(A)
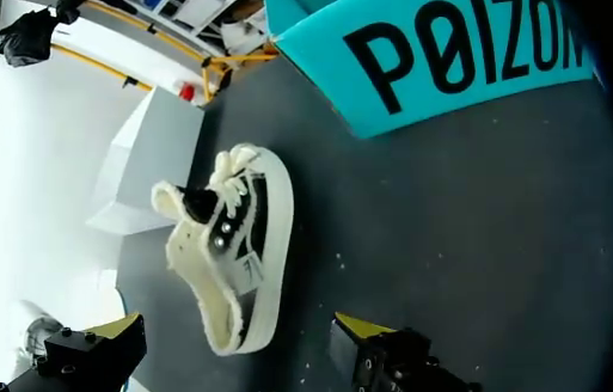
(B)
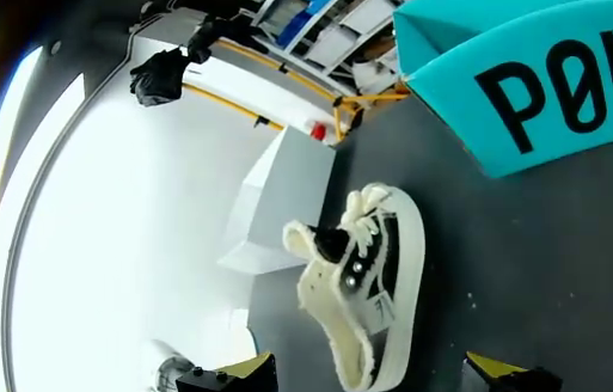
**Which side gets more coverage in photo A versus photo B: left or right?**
right

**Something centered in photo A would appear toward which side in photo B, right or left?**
right

